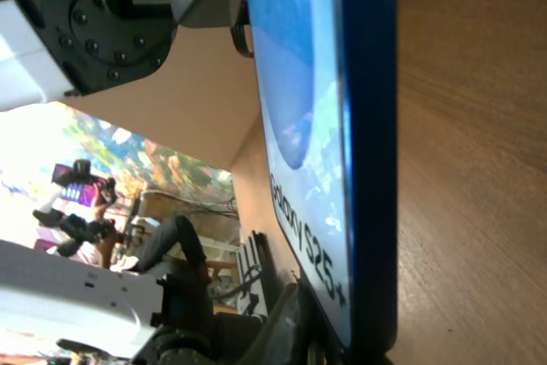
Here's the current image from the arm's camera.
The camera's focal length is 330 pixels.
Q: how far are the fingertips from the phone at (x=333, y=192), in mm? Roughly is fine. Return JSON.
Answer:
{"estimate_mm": 56}
